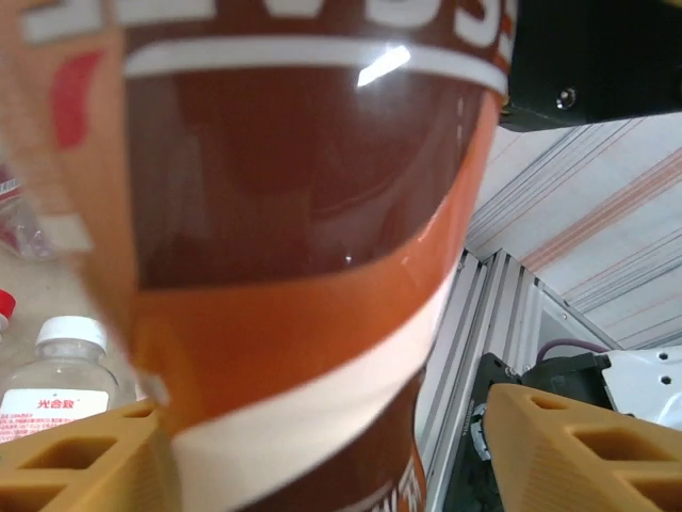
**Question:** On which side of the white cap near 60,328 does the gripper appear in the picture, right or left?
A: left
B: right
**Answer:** B

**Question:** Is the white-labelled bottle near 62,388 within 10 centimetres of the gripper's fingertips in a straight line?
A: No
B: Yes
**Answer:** A

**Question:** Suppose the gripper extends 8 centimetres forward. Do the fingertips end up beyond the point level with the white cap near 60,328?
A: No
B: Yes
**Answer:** A

